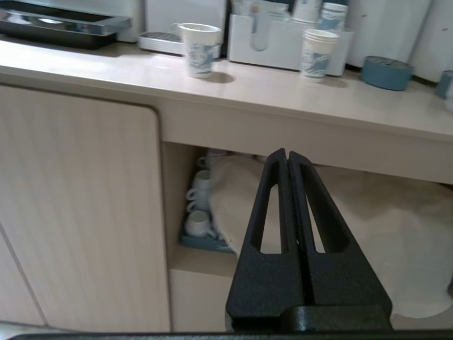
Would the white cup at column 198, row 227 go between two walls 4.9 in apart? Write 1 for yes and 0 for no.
1
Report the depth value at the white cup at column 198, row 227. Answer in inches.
34 in.
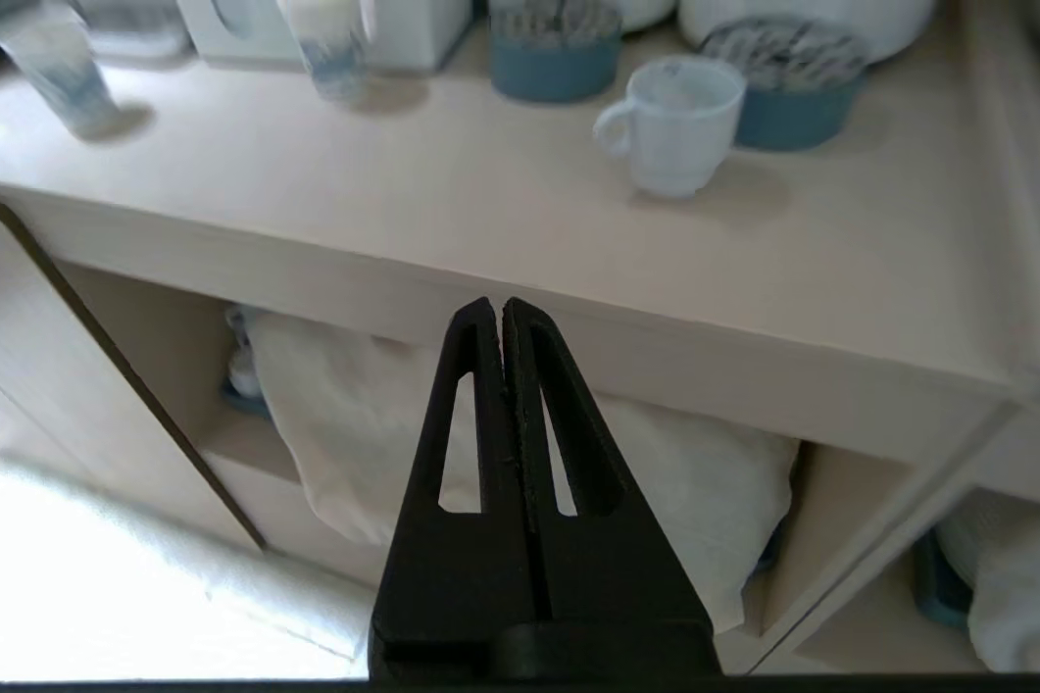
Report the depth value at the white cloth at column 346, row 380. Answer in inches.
33 in.
